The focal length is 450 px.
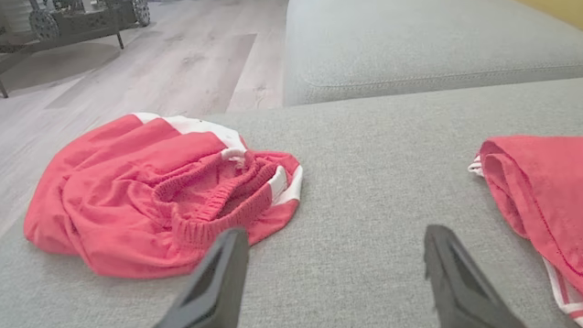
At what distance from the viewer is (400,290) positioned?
0.250m

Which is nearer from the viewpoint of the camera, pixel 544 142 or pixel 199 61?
pixel 544 142

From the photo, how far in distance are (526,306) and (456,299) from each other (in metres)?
0.186

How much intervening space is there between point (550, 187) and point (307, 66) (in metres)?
0.559

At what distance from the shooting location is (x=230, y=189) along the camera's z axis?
31.8cm

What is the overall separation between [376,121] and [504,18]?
1.829 ft

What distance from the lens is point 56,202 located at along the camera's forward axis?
32.9cm

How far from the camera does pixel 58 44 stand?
99.07 inches

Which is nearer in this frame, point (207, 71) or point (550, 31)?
point (550, 31)

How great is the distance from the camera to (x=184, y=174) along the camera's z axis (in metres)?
0.332

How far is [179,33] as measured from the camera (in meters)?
2.729

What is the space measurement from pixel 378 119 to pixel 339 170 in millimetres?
111

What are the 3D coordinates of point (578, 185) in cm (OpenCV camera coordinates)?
(17.8, 1.3, 26.1)

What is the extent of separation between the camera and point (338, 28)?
89.1 centimetres

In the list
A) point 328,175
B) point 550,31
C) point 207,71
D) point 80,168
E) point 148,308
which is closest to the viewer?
point 148,308

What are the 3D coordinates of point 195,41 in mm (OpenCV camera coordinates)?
(-501, -643, 2488)

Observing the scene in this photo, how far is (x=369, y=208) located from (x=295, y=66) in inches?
21.63

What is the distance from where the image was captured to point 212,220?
11.98 inches

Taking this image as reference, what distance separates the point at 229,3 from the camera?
348.5 centimetres

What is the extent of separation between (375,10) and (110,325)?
0.866m

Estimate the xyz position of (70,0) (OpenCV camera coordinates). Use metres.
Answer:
(-1.300, -0.961, 2.831)

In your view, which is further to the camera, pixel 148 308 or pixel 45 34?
pixel 45 34

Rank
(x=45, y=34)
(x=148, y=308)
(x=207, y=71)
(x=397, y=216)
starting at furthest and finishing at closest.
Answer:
(x=45, y=34)
(x=207, y=71)
(x=397, y=216)
(x=148, y=308)
